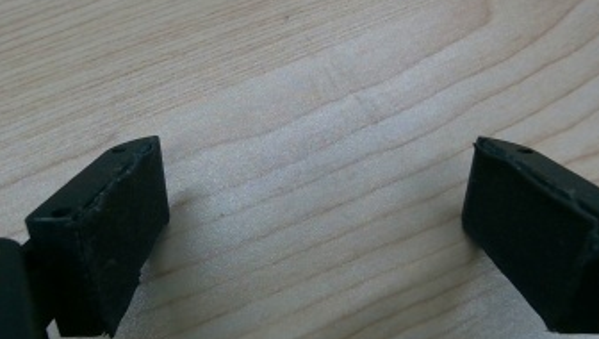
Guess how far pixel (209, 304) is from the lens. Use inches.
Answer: 3.8 in
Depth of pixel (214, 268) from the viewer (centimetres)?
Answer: 10.0 cm
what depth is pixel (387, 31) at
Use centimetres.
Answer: 13.4 cm
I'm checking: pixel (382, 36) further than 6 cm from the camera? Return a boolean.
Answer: true
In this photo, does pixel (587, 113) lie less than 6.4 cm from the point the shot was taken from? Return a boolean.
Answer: false
